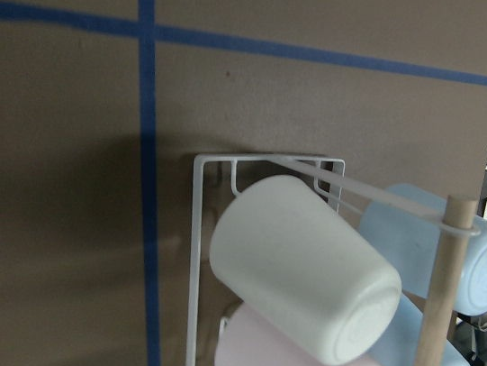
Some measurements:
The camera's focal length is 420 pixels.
> How much jaw opening does the cup at column 284, row 251 require in millimeters?
64 millimetres
> How long is the cup at column 284, row 251, as best you can tell in millimeters?
103 millimetres
> Compute the depth of the cup at column 284, row 251 in camera coordinates. (in millimeters)
205 millimetres
